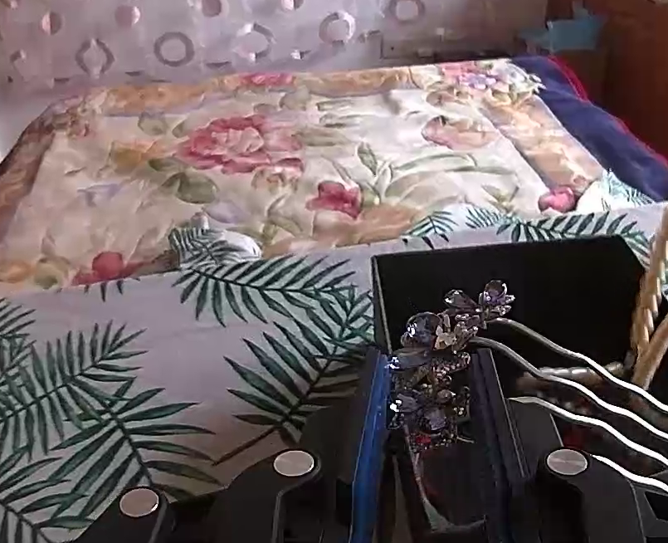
- Give the depth of the spot at (143, 433) relative to the camera. A rough figure will do.
- ~226 mm
- Would you say the spot at (246, 303) lies more than 500 mm from where the camera is? Reply YES or NO.
- NO
- how far apart the spot at (527, 169) and the spot at (465, 176)
A rough figure will do.
- ~124 mm
- Is the gap between the camera and the spot at (70, 501) smaller than 100 mm? Reply YES or NO.
- NO
- For this image, determine the depth of the spot at (166, 276). A rough figure will do.
- ~308 mm
- camera to the spot at (527, 169) distance pls
A rough figure will do.
- ~891 mm
